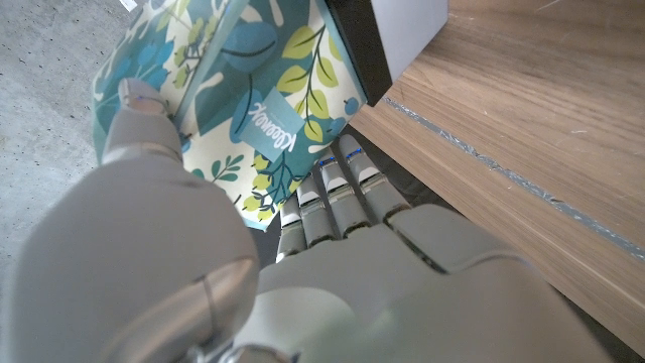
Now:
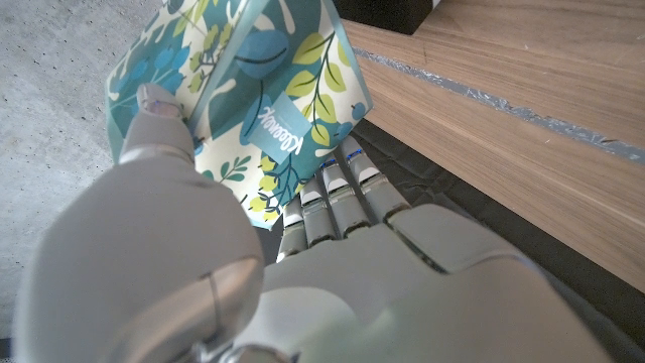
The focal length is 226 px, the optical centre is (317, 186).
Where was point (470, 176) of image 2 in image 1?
[448, 198]
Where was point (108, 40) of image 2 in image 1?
[95, 39]
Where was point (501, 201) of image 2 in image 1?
[476, 223]
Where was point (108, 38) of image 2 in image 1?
[95, 37]
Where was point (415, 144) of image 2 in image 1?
[400, 161]
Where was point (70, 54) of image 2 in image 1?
[56, 53]
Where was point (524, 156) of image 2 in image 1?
[492, 194]
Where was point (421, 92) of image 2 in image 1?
[401, 122]
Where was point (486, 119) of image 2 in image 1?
[458, 157]
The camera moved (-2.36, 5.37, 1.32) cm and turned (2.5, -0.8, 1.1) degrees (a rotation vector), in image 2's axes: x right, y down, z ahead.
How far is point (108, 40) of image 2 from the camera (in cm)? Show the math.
Match in image 1: (95, 39)
Lens distortion: small, but non-square pixels can throw off triangulation
Depth ≈ 78.1 cm
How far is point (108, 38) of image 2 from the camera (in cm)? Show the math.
Match in image 1: (95, 37)
Lens distortion: small, but non-square pixels can throw off triangulation
Depth ≈ 77.8 cm
